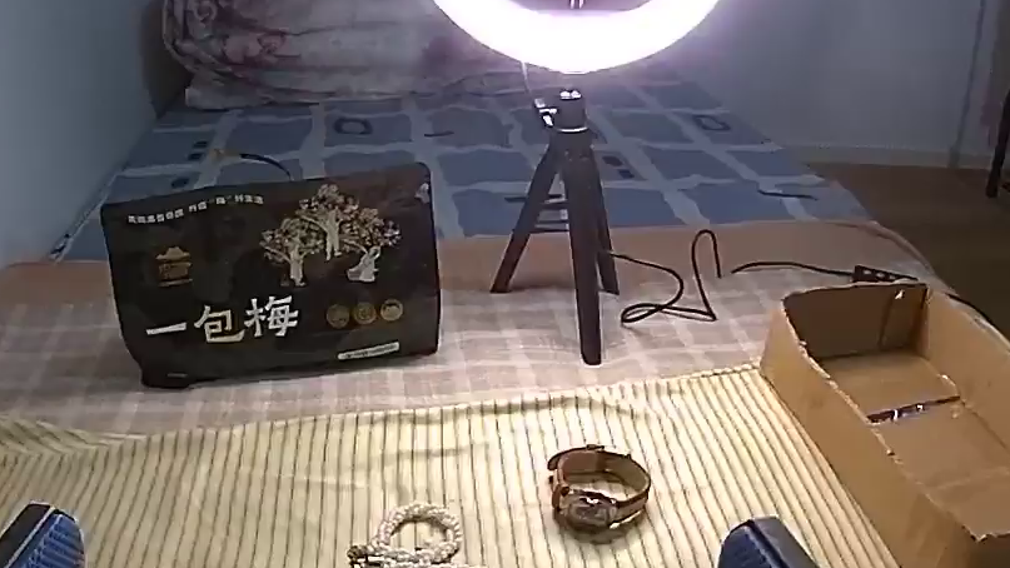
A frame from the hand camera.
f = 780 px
Please work out how wide the black bag is. [mm] Answer in JSON. Answer: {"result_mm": 140}
The brown-strapped watch seen at column 587, row 511 and the cardboard box seen at column 969, row 466: distance (mm)? Answer in JSON. Answer: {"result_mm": 294}
What size is the black bag along its longest edge (mm)? Answer in JSON. Answer: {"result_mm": 237}
